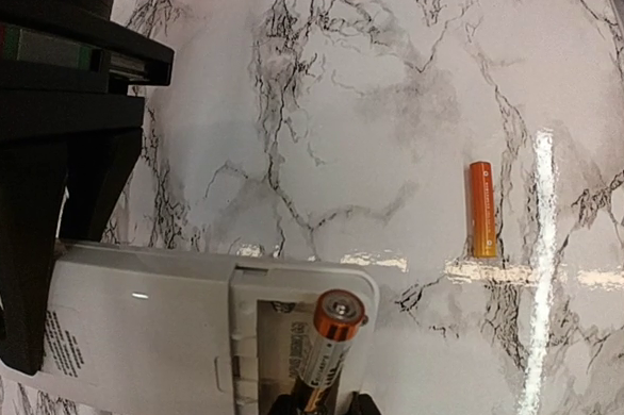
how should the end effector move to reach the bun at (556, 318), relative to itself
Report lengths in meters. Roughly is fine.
not in frame

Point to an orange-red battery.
(482, 210)

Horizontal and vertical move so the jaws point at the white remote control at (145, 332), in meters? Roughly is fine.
left: 0.04m, up: 0.03m

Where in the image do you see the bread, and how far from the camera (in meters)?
can't see any bread

